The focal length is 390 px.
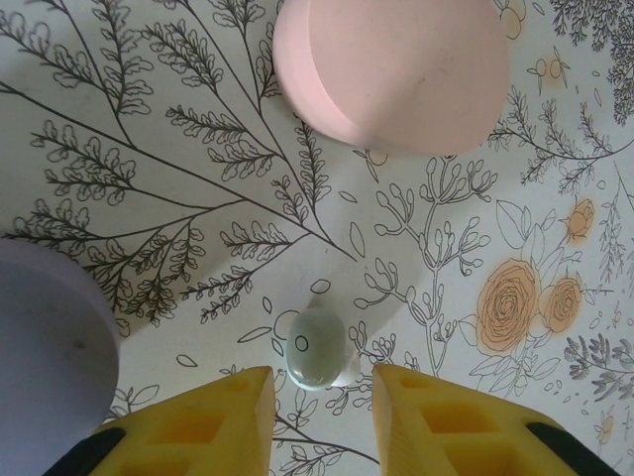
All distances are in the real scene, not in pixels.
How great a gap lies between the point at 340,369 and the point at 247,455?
49 millimetres

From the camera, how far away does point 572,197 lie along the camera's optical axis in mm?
165

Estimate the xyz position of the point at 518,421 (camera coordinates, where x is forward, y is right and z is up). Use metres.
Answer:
(0.063, 0.033, -0.030)

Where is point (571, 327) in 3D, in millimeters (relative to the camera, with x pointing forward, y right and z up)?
(182, 120, -43)

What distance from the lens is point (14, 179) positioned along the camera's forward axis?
0.072 metres

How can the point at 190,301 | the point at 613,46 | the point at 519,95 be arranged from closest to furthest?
1. the point at 190,301
2. the point at 519,95
3. the point at 613,46

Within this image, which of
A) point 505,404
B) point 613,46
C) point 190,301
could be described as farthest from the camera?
point 613,46

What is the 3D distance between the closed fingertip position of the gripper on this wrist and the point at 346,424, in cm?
3.9

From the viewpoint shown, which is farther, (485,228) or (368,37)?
(485,228)

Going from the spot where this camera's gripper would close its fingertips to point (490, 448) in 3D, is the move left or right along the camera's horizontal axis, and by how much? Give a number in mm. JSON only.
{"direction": "right", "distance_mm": 25}

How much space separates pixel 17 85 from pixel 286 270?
68 mm

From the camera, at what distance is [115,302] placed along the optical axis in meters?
0.084

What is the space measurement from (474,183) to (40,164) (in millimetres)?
123

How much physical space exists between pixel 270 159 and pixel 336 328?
5.0 centimetres

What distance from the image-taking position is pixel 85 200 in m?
0.079

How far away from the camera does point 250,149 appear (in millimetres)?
94

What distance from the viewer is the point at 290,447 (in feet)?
0.373

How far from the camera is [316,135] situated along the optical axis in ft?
0.334

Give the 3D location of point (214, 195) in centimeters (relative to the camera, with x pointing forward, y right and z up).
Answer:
(9.1, -2.5, 1.0)

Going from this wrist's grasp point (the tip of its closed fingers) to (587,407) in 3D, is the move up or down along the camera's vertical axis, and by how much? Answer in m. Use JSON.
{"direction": "down", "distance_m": 0.055}

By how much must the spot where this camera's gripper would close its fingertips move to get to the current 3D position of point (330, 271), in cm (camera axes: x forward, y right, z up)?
(1.7, 0.2, 2.6)

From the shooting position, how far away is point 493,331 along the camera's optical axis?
0.502 ft

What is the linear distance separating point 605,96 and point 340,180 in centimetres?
13.9

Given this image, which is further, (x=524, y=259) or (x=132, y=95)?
(x=524, y=259)

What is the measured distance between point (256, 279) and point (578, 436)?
0.690ft

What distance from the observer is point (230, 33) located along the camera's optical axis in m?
0.087

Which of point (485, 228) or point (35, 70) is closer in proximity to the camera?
point (35, 70)
